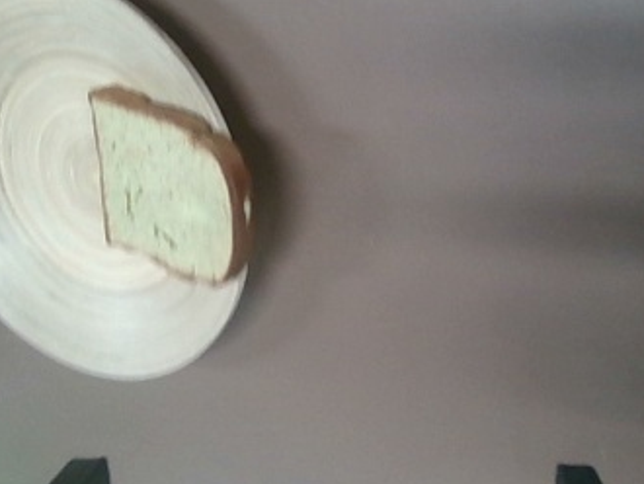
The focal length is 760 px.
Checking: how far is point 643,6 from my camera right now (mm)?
370 mm

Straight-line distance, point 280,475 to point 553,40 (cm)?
39.8 cm

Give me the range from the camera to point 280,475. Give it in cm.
61.4 cm

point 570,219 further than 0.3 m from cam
yep

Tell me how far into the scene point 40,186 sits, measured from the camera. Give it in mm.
606 mm

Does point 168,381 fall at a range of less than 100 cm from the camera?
yep

